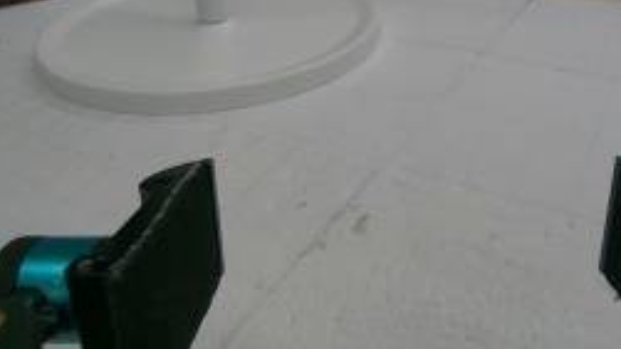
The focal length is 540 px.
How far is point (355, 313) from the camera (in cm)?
16.3
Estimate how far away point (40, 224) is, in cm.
20.0
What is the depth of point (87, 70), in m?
0.28
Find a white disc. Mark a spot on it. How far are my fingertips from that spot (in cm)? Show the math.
Where the fingertips would meet: at (398, 201), depth ≈ 11.2 cm
White disc: at (132, 60), depth ≈ 29.3 cm
Ahead = object depth - fingertip depth = 29.3 - 11.2 = 18.1 cm
Right of the fingertips ≈ -13.1 cm
Down from the fingertips ≈ -6.6 cm
Total distance = √(ahead² + right² + down²) = √(18.1² + (-13.1)² + (-6.6)²) = 23.3 cm
